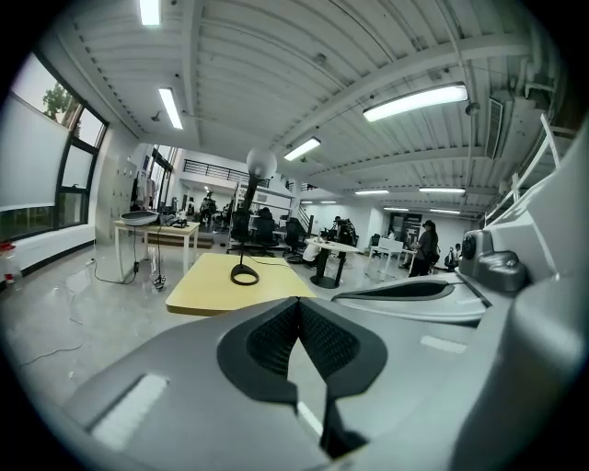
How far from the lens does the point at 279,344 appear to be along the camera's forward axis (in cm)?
7.9

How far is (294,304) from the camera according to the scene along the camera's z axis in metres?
0.10

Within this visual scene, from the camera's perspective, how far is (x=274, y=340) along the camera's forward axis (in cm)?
7.6

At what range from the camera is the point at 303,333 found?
0.10 m
